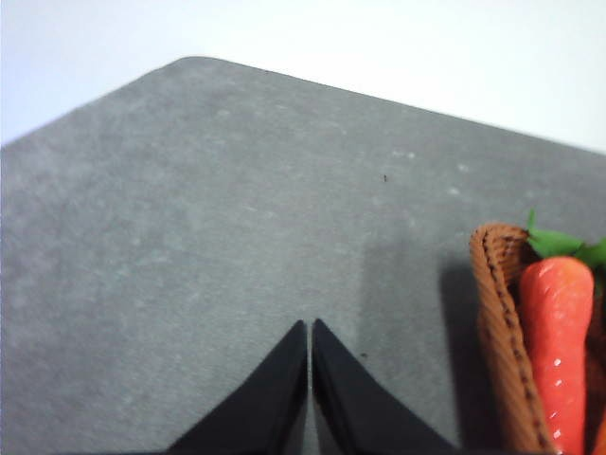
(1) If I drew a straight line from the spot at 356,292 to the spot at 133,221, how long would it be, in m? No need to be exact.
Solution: 0.18 metres.
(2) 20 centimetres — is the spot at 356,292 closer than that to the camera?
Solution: No.
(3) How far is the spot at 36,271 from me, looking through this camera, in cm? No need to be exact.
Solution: 28 centimetres.
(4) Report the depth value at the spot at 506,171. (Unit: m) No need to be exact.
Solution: 0.57 metres.
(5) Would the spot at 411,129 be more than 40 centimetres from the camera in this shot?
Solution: Yes.
